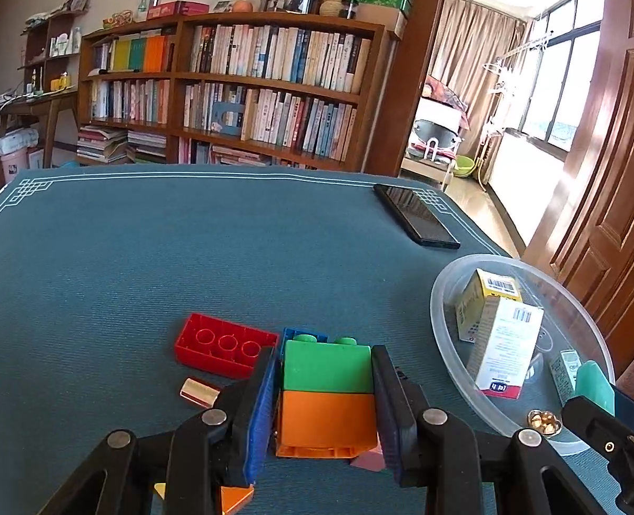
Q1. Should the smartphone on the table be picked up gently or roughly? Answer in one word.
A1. Gently

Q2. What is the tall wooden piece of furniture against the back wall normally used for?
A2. It is used for storing and displaying books.

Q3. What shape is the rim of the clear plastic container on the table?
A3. Round

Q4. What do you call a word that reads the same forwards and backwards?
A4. A palindrome

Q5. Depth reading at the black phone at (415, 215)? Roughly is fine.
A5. 443 millimeters, roughly.

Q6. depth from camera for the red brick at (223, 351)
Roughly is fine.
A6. Approximately 192 millimeters.

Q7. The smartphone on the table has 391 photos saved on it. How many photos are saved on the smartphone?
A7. 391 photos

